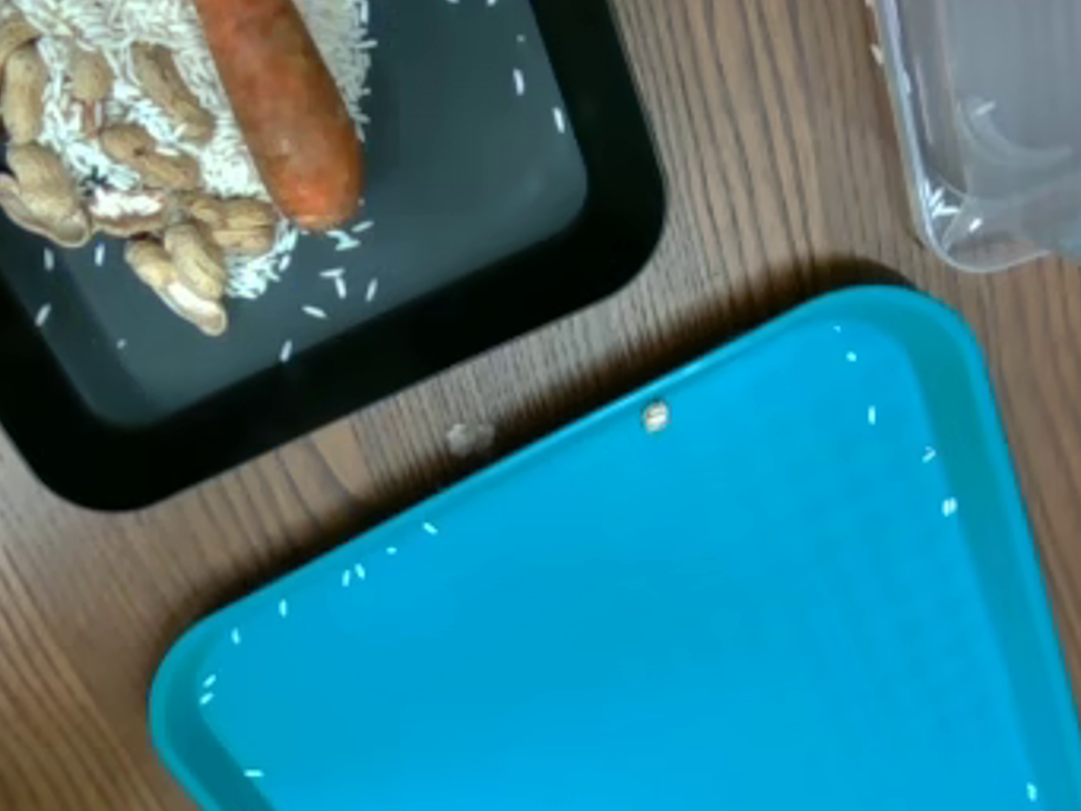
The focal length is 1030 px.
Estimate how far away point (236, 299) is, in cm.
30.2
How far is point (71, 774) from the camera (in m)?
0.37
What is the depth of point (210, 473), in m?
0.30
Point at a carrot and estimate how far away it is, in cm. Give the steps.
Location: (283, 93)
Edges: (227, 92), (317, 54)
Size in the image = sqrt((317 - 227)^2 + (92 - 54)^2) = 98 px
Actual size ≈ 2.4 cm
Depth = focal length * actual size / size in the image = 1030 * 2.4 / 98 = 25.2 cm
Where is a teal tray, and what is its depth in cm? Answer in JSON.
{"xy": [572, 739], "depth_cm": 39.1}
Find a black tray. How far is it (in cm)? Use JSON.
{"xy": [515, 204], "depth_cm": 30.0}
